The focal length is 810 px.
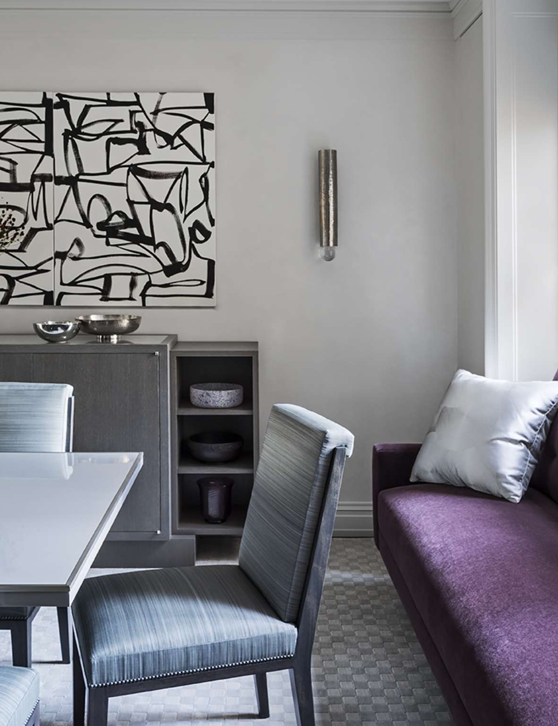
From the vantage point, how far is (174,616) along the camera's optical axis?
6.09 ft

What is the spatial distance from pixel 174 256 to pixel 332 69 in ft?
3.80

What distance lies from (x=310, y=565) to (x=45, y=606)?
0.68m

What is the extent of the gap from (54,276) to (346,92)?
1634 millimetres

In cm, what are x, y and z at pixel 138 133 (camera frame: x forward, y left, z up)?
(378, 66, 108)

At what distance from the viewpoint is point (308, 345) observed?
3939mm

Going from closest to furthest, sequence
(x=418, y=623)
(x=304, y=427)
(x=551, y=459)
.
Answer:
1. (x=304, y=427)
2. (x=418, y=623)
3. (x=551, y=459)

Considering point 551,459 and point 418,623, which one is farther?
point 551,459

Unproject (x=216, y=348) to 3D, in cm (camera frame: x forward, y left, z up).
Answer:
(359, 28, 6)

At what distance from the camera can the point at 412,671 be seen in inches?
101

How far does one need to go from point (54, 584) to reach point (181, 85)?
297 centimetres

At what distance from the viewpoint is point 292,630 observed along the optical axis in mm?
1865

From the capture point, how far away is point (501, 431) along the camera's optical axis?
2.83m

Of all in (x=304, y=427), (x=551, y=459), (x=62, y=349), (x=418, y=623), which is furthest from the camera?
(x=62, y=349)

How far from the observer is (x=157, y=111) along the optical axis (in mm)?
3775

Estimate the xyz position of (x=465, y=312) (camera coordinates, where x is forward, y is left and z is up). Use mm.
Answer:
(3849, -867, 234)

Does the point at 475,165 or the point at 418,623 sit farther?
the point at 475,165

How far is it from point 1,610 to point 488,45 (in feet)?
9.28

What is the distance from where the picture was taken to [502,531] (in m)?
2.42

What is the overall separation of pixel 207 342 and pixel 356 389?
766mm

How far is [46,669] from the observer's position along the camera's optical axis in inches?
100

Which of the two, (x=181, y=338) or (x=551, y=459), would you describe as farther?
(x=181, y=338)

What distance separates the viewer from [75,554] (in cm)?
149
